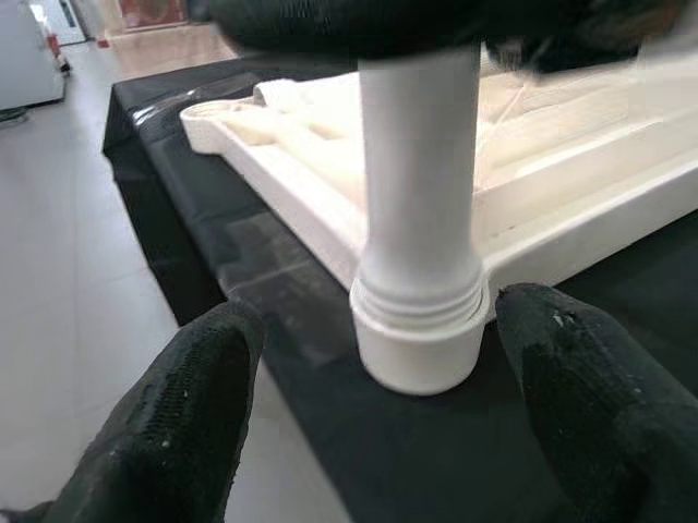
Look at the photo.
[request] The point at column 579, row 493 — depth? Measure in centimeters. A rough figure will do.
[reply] About 7 centimeters from the camera.
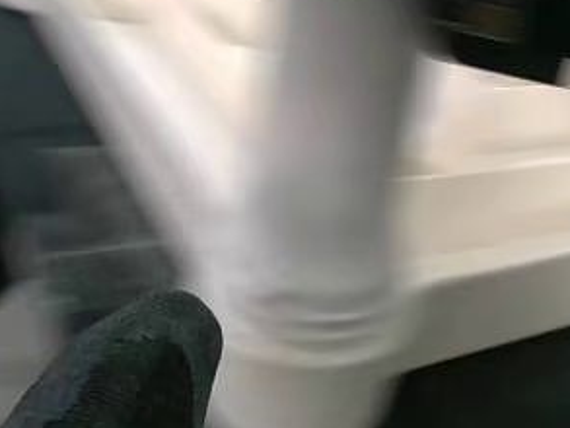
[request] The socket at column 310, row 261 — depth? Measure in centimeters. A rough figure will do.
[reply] About 18 centimeters from the camera.
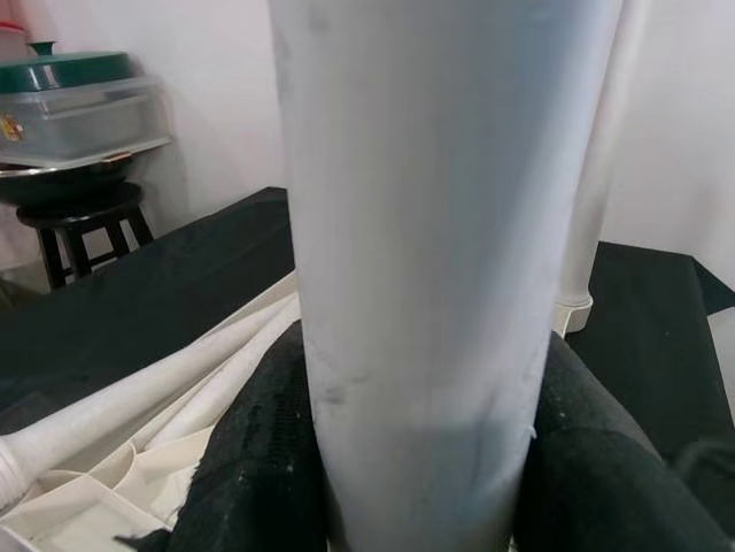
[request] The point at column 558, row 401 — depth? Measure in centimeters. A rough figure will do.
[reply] About 6 centimeters from the camera.
